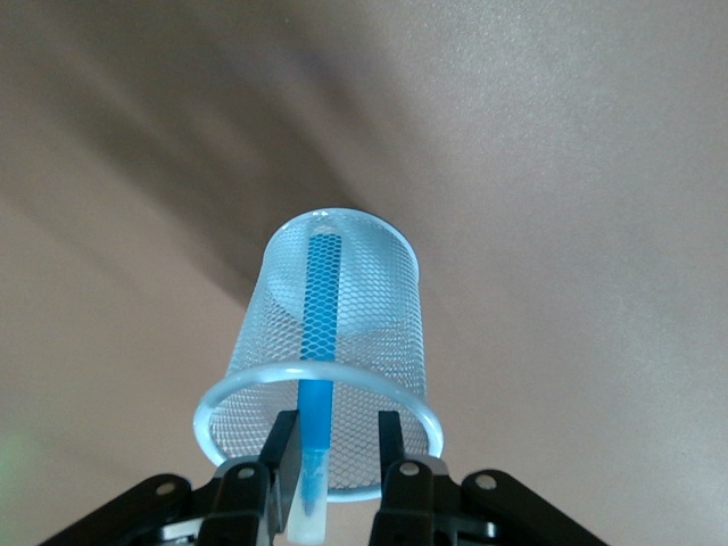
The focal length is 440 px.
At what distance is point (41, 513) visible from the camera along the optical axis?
0.433 meters

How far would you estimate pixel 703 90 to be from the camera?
16.2 centimetres

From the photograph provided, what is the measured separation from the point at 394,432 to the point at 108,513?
0.079 meters

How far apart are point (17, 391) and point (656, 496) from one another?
49.3 centimetres

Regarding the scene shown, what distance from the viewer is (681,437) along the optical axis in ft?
0.990

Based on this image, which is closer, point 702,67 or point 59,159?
point 702,67

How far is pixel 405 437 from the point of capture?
0.540 feet

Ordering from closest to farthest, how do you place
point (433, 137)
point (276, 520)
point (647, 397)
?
point (276, 520) < point (433, 137) < point (647, 397)

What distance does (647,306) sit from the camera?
0.229 m

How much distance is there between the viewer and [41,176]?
197mm

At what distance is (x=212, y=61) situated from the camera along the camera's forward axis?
0.536ft

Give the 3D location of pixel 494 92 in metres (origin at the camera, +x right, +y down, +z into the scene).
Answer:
(0.048, -0.069, 0.166)

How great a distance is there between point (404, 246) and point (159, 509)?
0.138m

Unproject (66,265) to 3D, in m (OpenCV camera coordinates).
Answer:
(-0.158, -0.005, 0.229)

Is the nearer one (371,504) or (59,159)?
(59,159)

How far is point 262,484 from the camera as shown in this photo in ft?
0.365

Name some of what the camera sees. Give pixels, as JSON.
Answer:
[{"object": "blue mesh cup", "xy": [330, 354]}]

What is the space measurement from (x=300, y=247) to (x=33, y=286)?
0.559ft
